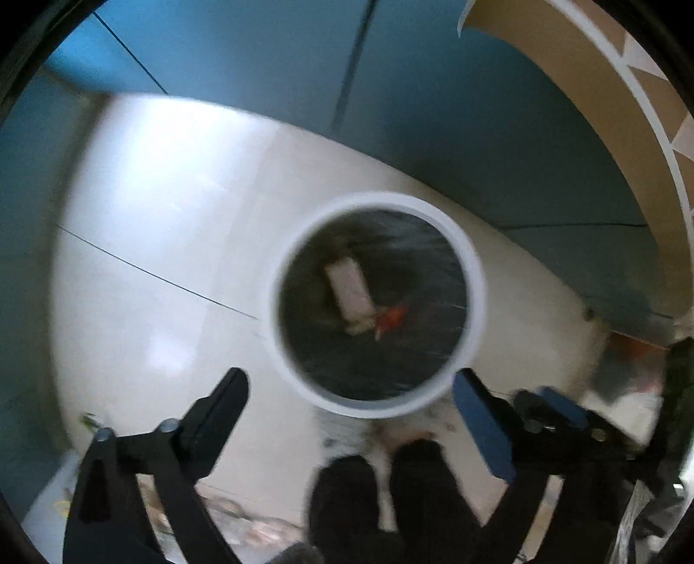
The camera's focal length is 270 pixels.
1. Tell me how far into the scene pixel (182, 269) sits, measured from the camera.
0.382 meters
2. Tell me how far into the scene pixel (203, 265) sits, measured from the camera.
0.389 meters
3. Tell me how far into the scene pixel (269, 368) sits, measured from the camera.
0.419 meters
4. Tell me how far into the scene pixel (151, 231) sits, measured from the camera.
0.362 meters
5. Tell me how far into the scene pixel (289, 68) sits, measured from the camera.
0.225 meters
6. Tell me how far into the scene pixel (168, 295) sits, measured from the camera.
0.381 meters
